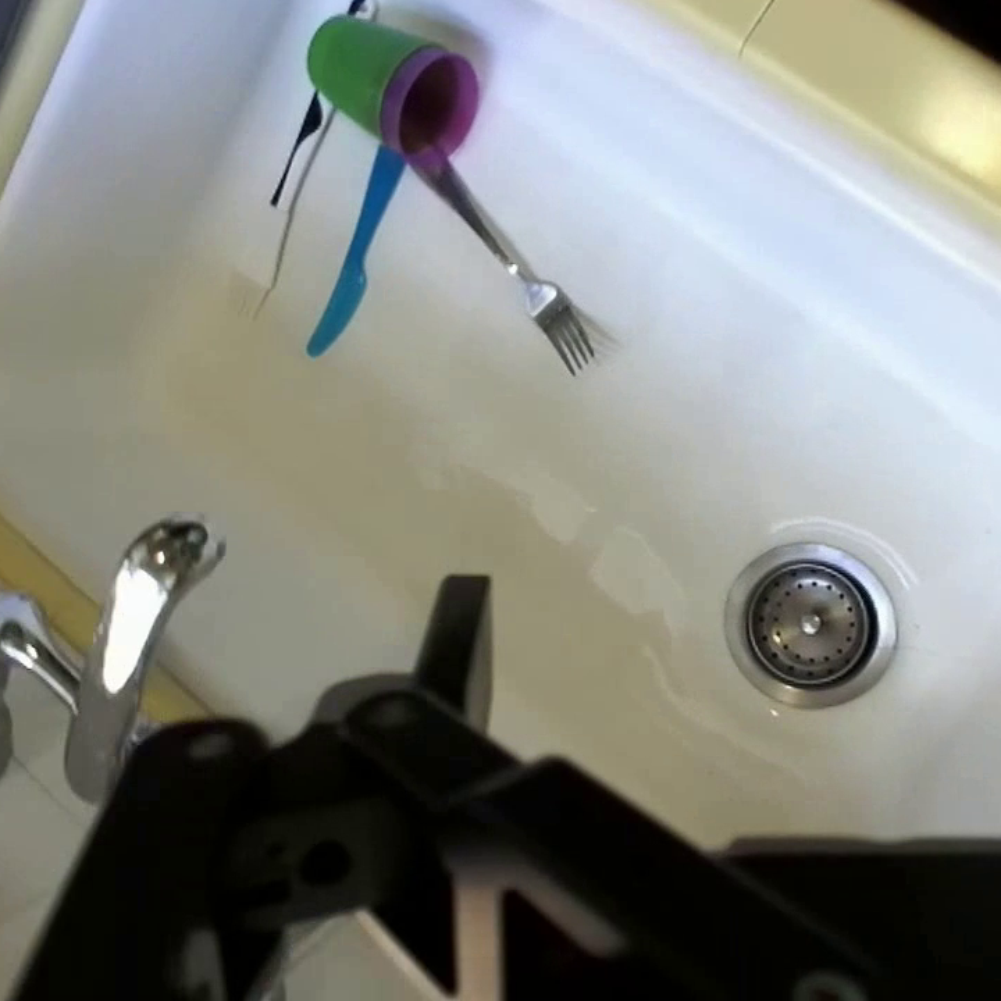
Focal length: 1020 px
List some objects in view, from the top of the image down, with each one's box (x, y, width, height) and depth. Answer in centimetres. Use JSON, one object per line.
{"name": "green and purple cup", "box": [307, 15, 173, 153], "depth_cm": 68.5}
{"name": "blue plastic knife", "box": [306, 145, 100, 212], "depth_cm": 75.9}
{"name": "silver fork", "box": [409, 150, 186, 225], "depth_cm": 70.2}
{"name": "metal sink drain", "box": [726, 544, 169, 164], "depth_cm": 67.8}

